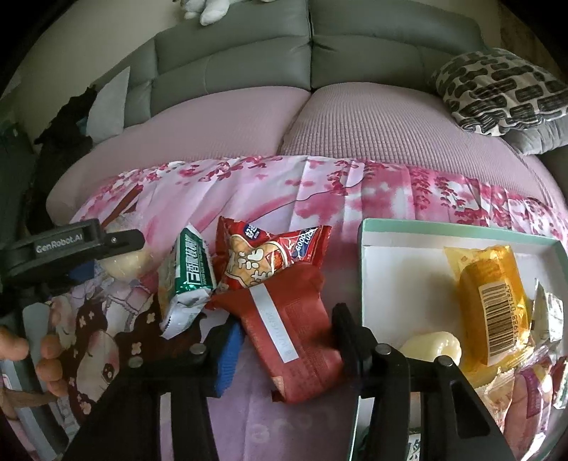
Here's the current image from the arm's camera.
What depth would a depth sensor at the camera report for pixel (218, 150)? No need to be exact. Don't use digits. thirteen inches
Determine the additional camera distance of pixel (128, 179) over pixel (348, 276). No need to be exact. Don't use digits. six inches
Depth order question: does pixel (146, 200) come after pixel (447, 106) going away from the camera? (Y/N) N
Depth to pixel (289, 77), please. No need to be exact. Don't use digits. twenty-four inches
From this vantage point, how far off is pixel (347, 177)? No need to be exact. Don't use digits. nine inches
how far away is pixel (289, 77) from pixel (218, 150)
No need to be exact. Don't use digits. twenty-two inches
